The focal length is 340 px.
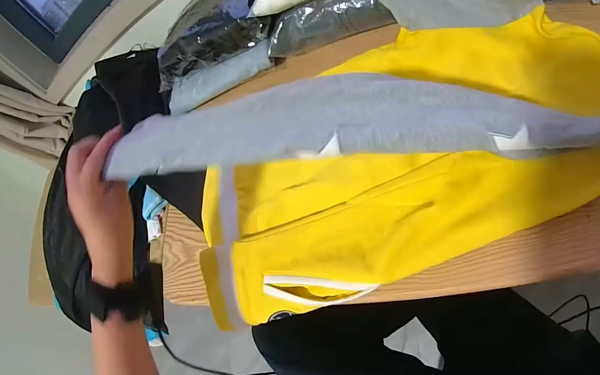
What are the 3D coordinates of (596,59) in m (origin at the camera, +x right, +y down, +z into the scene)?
(0.335, -0.165, 0.259)

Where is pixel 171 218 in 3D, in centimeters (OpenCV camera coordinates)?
(-23.0, 5.1, 55.8)

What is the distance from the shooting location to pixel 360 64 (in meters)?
0.430

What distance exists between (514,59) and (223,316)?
48.7cm

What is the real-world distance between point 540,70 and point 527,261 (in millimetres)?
236

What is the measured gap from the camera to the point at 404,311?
50.1 centimetres

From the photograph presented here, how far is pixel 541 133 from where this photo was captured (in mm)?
219

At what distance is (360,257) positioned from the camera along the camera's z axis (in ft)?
1.060

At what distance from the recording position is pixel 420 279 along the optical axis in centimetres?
30.4

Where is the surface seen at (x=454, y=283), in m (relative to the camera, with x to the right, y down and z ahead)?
(0.148, 0.096, 0.294)

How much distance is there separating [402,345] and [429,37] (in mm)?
879

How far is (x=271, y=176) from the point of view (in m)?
0.446

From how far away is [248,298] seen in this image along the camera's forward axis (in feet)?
1.215

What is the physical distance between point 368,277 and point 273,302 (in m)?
0.112

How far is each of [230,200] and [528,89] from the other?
40.8 cm

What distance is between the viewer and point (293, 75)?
548mm

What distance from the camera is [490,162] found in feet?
0.947

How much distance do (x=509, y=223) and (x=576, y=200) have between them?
75 mm
